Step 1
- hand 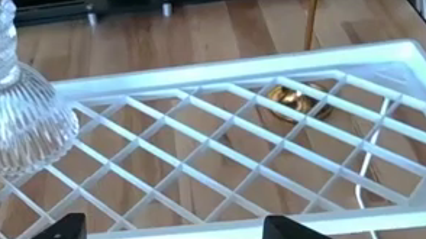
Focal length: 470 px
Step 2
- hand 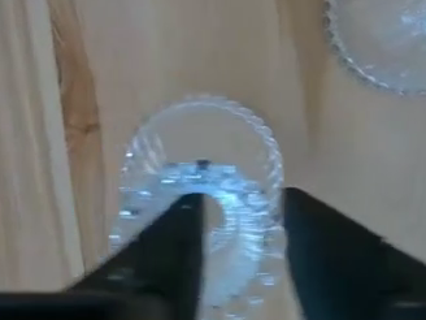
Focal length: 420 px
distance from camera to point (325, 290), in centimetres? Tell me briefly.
Approximately 7.8cm.
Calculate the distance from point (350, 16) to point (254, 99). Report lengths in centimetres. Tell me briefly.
approx 5.1cm
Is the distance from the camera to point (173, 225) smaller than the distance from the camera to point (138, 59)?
yes
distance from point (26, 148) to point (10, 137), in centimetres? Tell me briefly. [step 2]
Just about 0.8cm.
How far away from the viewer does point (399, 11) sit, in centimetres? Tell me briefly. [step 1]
Depth: 66.9cm.
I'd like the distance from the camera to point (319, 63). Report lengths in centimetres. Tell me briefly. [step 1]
Depth: 35.8cm.
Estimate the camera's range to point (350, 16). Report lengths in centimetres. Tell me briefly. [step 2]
Approximately 17.1cm.
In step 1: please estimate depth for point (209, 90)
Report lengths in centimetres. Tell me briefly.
Roughly 34.5cm.
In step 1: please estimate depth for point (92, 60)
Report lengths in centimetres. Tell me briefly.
The depth is 62.2cm.
